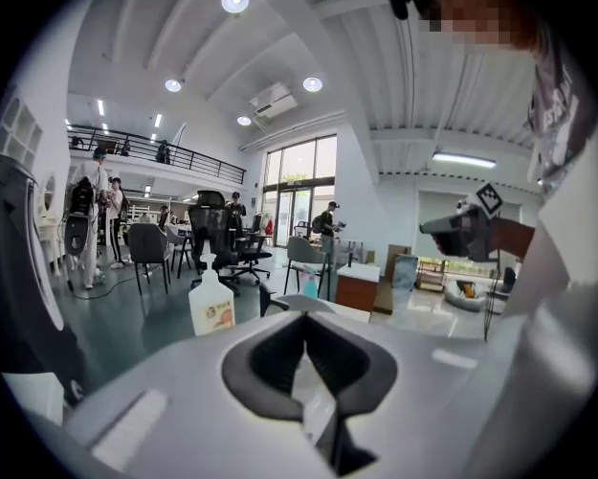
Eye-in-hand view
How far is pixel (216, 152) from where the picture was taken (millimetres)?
5242 millimetres
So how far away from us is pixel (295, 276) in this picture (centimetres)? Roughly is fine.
264 centimetres
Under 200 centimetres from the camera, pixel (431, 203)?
no
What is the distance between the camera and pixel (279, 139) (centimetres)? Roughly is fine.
532 centimetres
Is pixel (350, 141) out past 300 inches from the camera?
no
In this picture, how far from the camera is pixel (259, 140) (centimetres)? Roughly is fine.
540 centimetres
